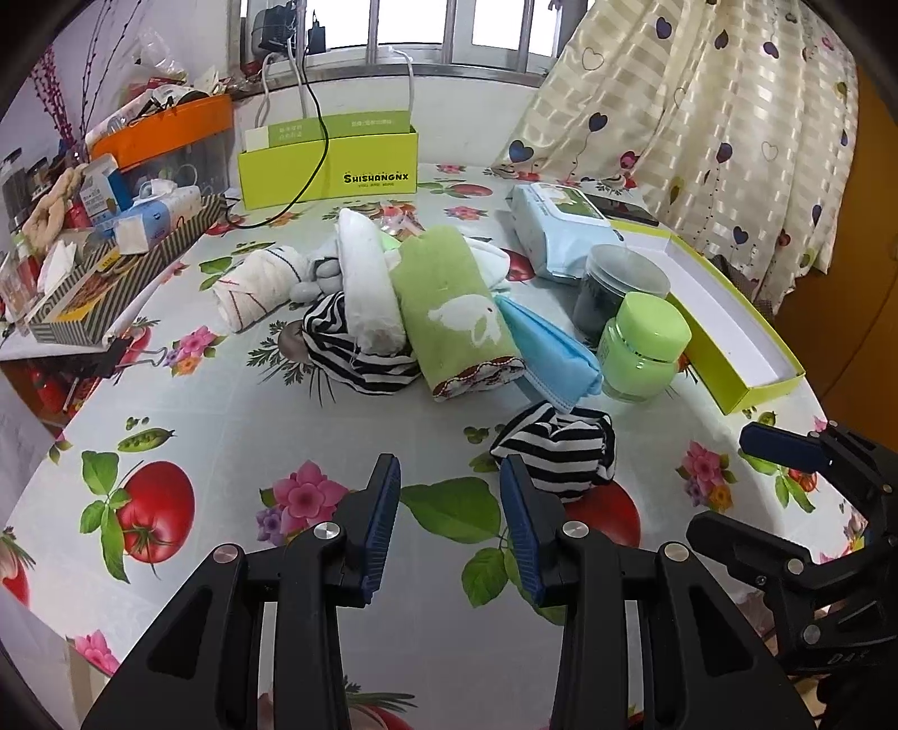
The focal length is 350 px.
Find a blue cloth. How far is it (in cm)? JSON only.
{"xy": [559, 366], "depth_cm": 18.3}
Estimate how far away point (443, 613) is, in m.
0.13
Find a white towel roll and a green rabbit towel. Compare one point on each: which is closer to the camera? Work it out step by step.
White towel roll: pixel (257, 287), depth ≈ 22.6 cm
Green rabbit towel: pixel (459, 336), depth ≈ 19.1 cm
Comparison: 19.1 < 22.6
Closer to the camera: green rabbit towel
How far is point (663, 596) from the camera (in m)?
0.05
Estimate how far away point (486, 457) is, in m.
0.18
